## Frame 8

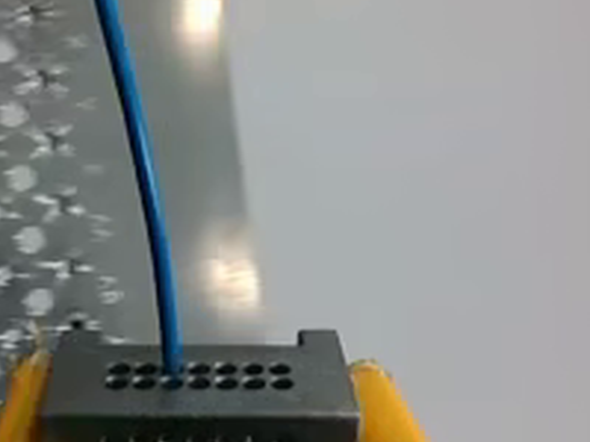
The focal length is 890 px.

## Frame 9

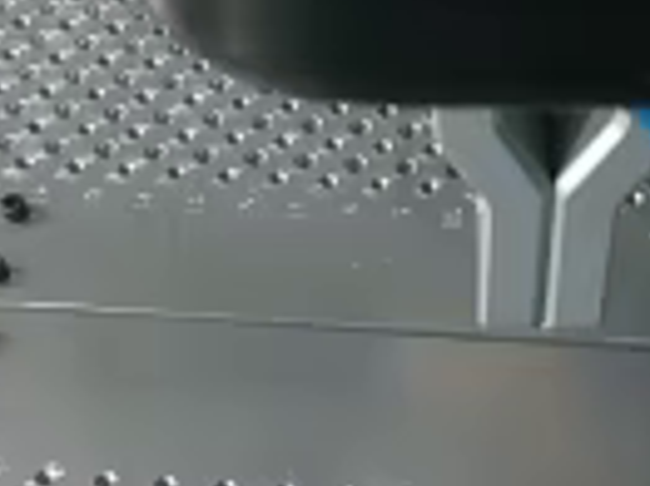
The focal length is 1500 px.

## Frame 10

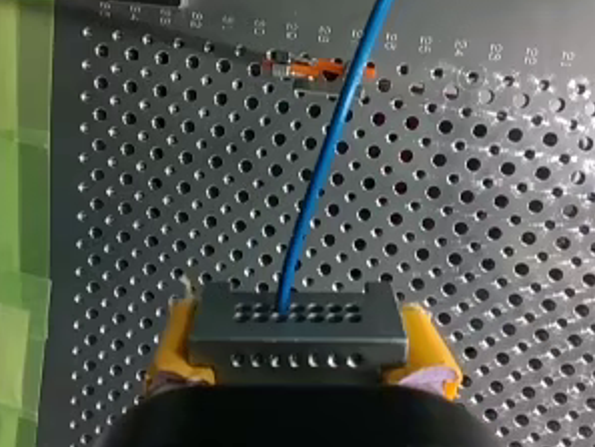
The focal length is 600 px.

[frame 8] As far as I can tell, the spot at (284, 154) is 320 mm from the camera.
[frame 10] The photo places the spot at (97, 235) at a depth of 418 mm.
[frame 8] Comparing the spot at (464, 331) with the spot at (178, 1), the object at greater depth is the spot at (464, 331).
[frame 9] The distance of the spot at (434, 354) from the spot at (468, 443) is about 39 mm.
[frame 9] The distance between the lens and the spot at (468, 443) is 512 mm.
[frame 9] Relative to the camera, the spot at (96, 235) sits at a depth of 578 mm.
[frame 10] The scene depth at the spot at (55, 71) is 395 mm.
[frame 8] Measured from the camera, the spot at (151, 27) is 287 mm away.
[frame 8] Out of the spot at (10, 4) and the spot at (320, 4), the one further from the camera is the spot at (320, 4).
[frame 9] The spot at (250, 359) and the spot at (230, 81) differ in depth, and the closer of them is the spot at (250, 359).
